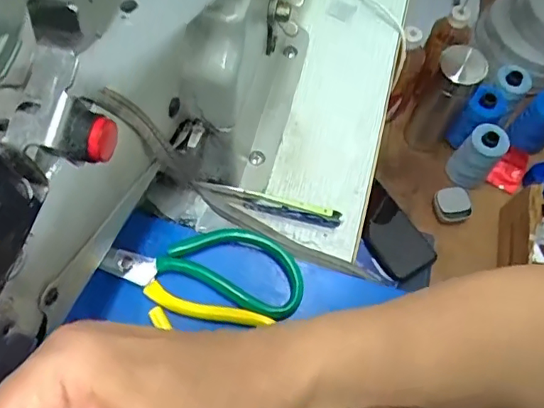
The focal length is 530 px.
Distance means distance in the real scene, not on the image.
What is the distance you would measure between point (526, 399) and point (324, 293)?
14.6cm

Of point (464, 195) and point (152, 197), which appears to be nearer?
point (152, 197)

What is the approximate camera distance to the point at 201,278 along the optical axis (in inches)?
14.76

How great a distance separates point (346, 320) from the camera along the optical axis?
10.05 inches

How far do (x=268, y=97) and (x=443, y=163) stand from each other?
492mm

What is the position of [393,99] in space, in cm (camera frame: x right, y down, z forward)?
(18.6, -16.0, 80.5)

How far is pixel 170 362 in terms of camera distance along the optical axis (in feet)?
0.667

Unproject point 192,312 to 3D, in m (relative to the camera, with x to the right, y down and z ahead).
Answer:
(-0.056, 0.075, 0.367)

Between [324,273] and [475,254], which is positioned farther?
[475,254]

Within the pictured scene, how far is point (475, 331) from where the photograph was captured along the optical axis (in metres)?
0.275

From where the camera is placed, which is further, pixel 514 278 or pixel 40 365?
pixel 514 278

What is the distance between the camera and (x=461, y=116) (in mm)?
788

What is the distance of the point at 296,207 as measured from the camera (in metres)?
0.410

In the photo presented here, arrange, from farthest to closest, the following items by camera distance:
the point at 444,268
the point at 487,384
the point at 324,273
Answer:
the point at 444,268 → the point at 324,273 → the point at 487,384

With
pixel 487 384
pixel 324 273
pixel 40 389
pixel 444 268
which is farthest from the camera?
pixel 444 268

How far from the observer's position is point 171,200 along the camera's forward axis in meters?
0.424

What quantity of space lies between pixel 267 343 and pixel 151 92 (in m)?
0.162

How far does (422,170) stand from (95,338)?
0.750 meters

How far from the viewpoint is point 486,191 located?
0.872m

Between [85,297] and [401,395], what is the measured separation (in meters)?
0.229

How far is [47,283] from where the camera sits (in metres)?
0.245

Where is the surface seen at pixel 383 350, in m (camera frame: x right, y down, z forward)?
(0.052, 0.068, 0.245)

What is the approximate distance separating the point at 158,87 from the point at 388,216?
2.497ft
